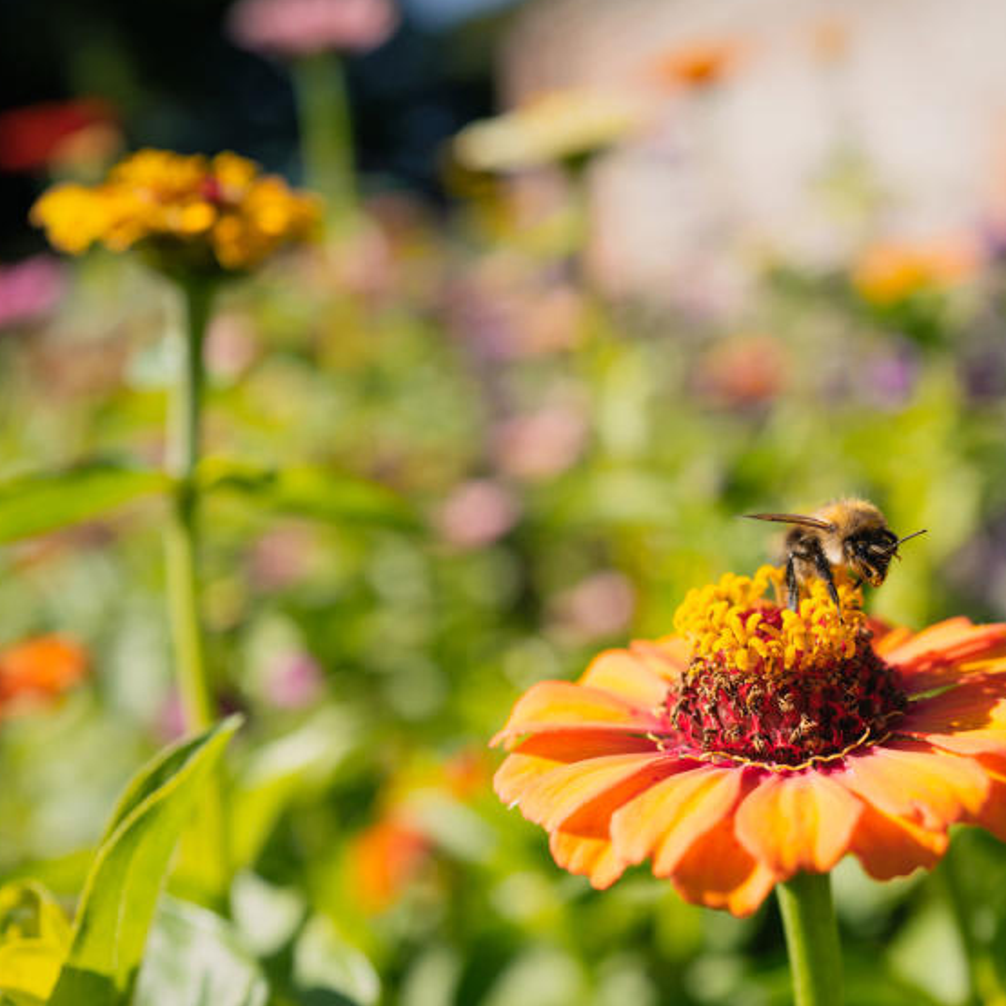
The red disc florets at x=783, y=710 lies at roughly 18.8 cm from the camera.
Measured across, the thin plant stalk at x=187, y=558 comes to 0.5 cm.
In real life, the yellow flower at x=180, y=211 is about 4.0 cm long.
Taking its longest dimension, the red disc florets at x=783, y=710 measures about 2.6 cm.
